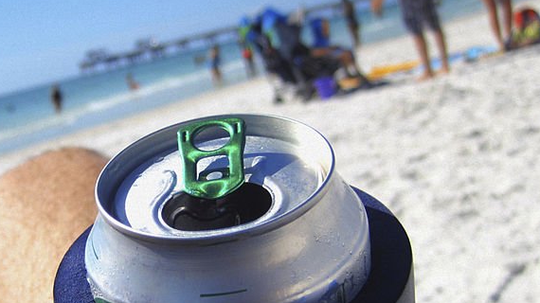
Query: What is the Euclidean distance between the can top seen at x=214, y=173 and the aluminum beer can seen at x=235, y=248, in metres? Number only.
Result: 0.022
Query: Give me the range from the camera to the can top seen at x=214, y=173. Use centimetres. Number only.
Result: 18.8
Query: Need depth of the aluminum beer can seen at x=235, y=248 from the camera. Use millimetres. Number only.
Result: 175
